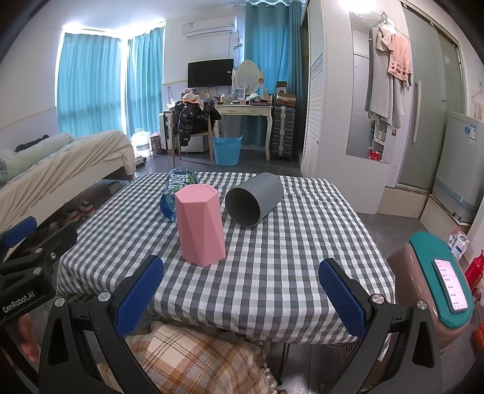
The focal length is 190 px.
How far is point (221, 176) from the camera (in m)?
0.503
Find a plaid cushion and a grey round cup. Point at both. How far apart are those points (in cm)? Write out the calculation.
Plaid cushion: pixel (185, 350), depth ≈ 14.9 cm
Grey round cup: pixel (257, 195), depth ≈ 28.6 cm
Gap in the image plane ≈ 19.3 cm
Depth gap = 28.6 − 14.9 = 13.7 cm
Straight-line distance = √(gap in the image plane² + depth gap²) = √(19.3² + 13.7²) = 23.7 cm
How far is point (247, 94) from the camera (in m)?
2.281
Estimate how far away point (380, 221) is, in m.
1.182
